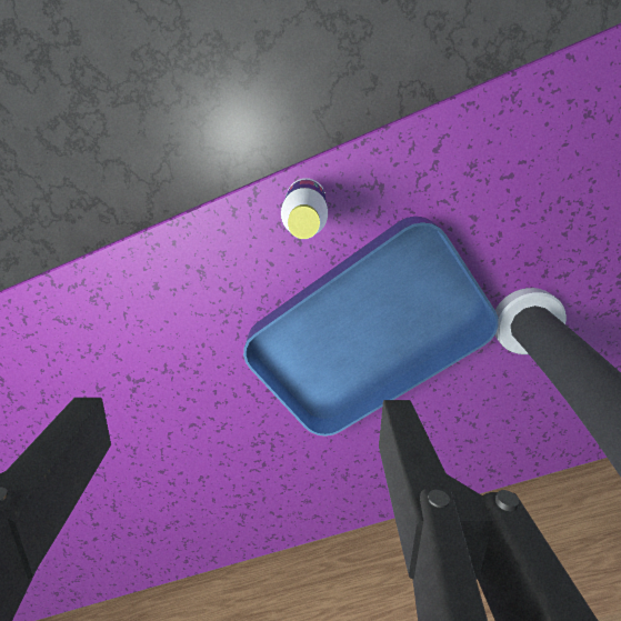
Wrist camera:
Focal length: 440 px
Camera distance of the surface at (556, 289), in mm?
585
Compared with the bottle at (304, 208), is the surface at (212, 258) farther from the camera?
yes
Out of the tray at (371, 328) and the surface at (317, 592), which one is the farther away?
surface at (317, 592)
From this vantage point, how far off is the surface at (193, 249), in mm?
567
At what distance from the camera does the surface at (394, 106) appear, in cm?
114
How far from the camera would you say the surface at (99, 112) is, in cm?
115
